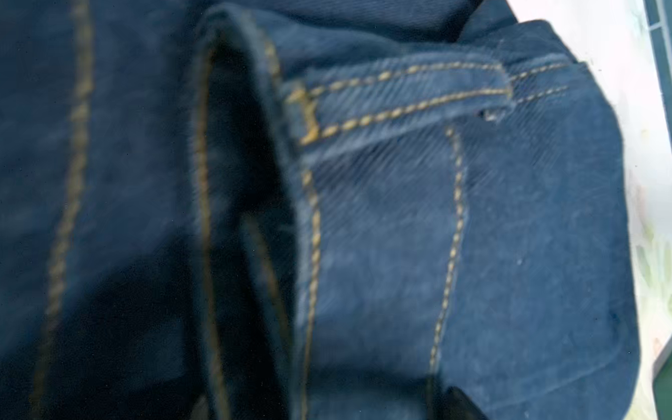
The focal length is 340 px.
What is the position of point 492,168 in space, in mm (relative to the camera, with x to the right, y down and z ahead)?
(48, -12, 103)

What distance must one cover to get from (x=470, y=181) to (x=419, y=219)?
2.5 cm

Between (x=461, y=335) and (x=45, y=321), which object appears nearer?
(x=45, y=321)

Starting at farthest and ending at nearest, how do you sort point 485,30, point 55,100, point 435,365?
point 485,30
point 435,365
point 55,100

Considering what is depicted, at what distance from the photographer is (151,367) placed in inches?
3.01

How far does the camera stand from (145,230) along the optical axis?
0.075 meters

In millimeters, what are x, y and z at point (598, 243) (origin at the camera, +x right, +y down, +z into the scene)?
(113, 13, 149)

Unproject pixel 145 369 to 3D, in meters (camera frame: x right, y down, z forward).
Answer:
(-0.043, 0.033, 0.076)

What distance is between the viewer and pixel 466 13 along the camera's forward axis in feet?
0.519

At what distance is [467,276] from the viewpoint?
98mm

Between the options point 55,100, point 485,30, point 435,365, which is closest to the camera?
point 55,100

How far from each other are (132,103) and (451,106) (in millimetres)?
75

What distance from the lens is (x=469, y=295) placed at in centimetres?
9.9

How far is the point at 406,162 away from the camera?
77 millimetres

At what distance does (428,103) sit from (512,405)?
4.09 inches

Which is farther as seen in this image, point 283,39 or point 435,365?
point 435,365

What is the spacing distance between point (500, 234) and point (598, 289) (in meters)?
0.080

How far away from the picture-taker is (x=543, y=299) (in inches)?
4.89

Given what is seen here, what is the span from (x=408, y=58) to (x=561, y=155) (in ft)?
0.285

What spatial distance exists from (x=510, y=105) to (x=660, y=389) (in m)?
0.373

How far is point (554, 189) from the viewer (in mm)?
126

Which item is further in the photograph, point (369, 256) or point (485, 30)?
point (485, 30)

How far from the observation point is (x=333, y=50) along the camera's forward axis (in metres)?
0.071
